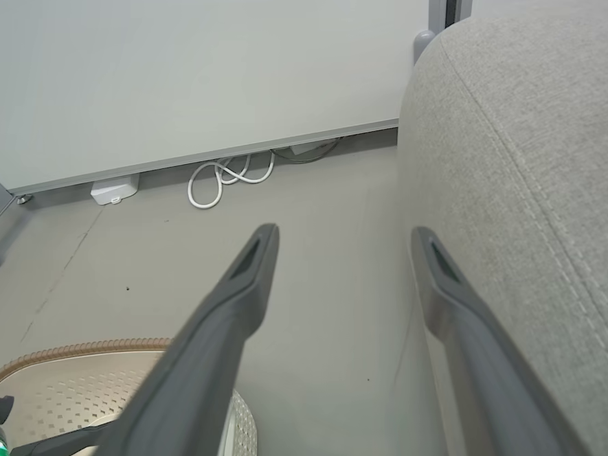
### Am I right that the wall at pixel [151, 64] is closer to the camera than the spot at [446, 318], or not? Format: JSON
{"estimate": false}

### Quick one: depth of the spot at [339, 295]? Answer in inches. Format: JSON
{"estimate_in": 20.8}

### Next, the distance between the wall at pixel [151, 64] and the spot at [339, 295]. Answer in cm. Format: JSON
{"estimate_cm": 51.6}

